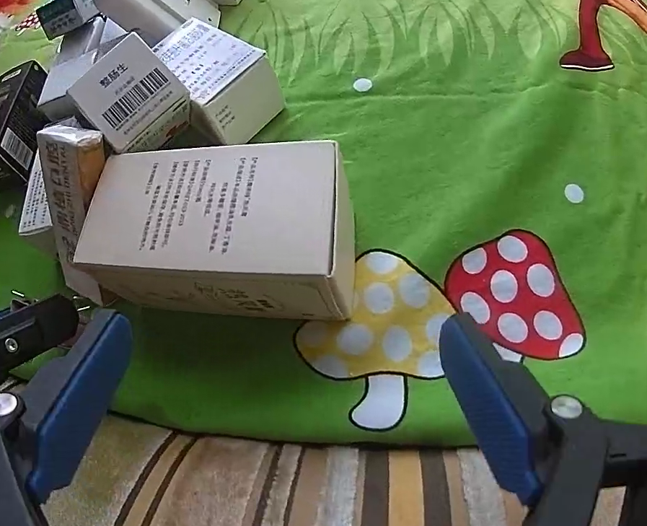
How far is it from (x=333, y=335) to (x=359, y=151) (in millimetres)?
87

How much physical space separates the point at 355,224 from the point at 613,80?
0.553ft

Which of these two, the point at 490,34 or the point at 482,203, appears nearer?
the point at 482,203

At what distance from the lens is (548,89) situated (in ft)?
0.639

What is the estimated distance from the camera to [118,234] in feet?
0.481

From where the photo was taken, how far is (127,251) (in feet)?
0.471

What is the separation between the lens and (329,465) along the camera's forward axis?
14.7 cm

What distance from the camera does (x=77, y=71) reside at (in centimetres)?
20.5

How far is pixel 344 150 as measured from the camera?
206 mm

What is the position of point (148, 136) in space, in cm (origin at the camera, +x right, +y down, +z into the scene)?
(-7.2, -5.1, 16.8)

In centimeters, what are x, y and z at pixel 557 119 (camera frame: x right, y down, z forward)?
(11.7, -6.6, 18.9)

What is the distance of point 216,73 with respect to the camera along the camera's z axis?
0.186 meters

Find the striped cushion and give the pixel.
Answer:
[279,523]

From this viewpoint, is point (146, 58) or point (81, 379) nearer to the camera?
point (81, 379)

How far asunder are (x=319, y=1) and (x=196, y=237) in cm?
20.1

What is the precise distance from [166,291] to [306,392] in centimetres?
6.5

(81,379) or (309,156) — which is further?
(309,156)

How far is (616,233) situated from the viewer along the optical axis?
16.5 centimetres
